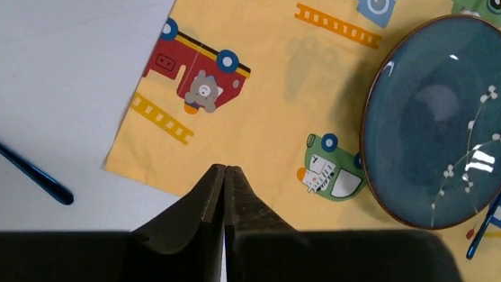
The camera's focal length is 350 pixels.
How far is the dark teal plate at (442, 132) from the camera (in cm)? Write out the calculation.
Physical span: about 21.1 cm
Opposite edges: (442, 17), (442, 227)
Apparent span = 227 - 17 = 210 px
Distance = focal length * physical span / apparent span = 350 * 21.1 / 210 = 35.2 cm
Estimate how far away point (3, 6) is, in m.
0.240
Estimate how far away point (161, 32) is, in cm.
27.5
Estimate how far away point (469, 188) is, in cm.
38.0
